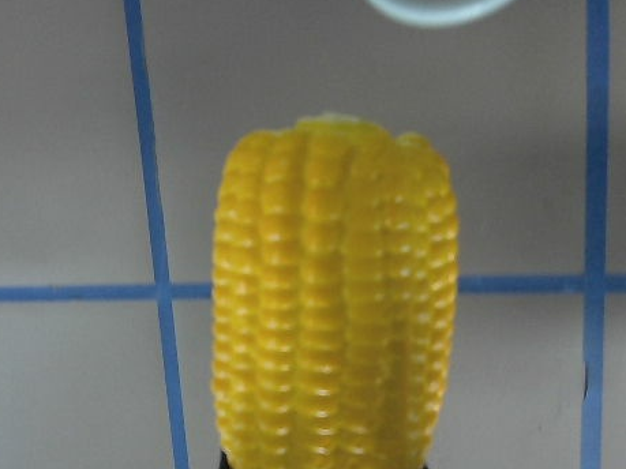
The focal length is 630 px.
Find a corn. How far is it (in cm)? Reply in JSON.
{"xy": [336, 248], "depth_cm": 11.4}
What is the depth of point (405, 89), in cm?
32.4
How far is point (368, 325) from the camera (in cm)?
11.5
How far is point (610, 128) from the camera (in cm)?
30.8
